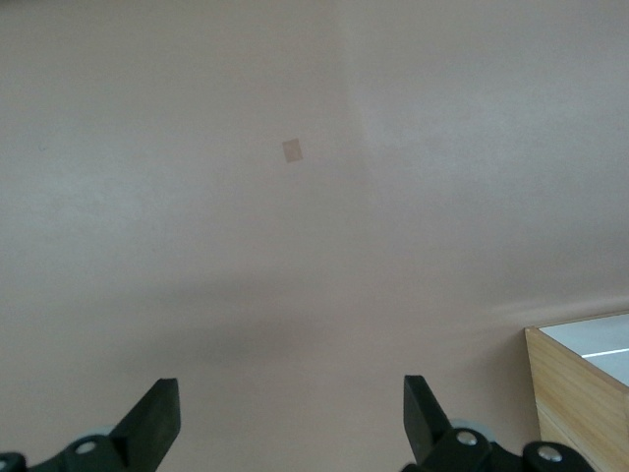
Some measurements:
How much depth separates the box seen at [576, 397] from point [384, 435]?
=> Approximately 13 cm.
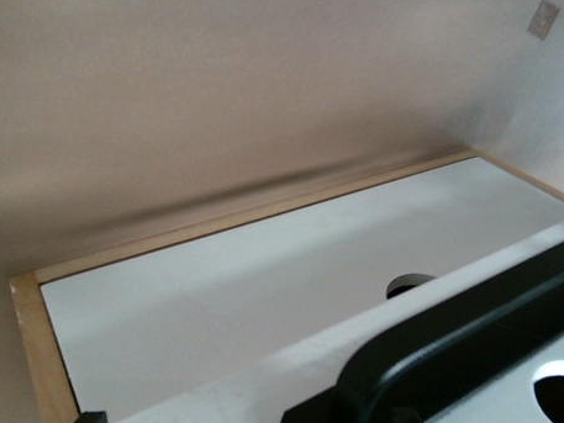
How much depth separates point [294, 357] from point [42, 278]?
=> Approximately 4 cm.
